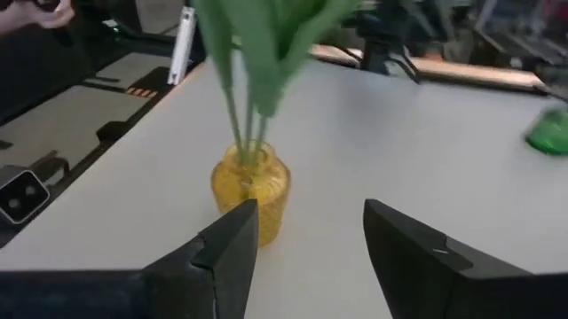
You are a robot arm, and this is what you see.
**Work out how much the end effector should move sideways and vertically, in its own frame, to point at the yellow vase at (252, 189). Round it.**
left 4 centimetres, down 5 centimetres

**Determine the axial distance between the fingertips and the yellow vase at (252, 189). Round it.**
about 12 centimetres

